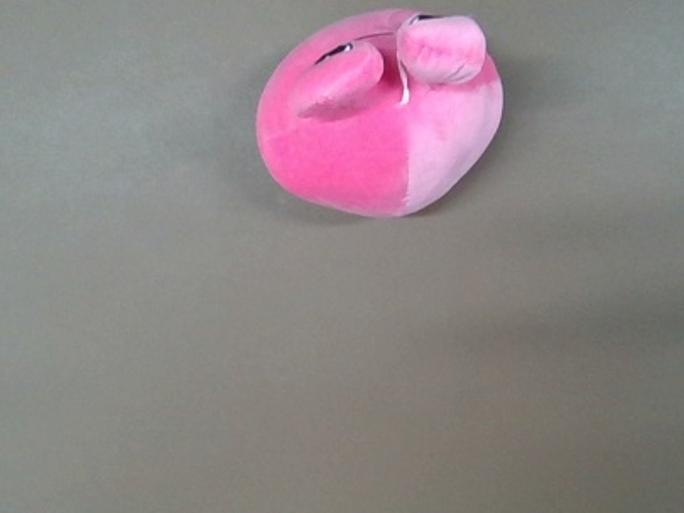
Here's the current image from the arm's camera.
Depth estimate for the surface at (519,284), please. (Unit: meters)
approx. 0.591 meters
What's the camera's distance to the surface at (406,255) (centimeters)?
approx. 59.5 centimeters
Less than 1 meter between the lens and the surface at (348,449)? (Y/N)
Y
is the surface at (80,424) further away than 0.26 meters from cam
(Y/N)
Y
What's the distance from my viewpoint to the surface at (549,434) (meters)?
approx. 0.606 meters
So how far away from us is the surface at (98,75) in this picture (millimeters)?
approx. 594 millimeters
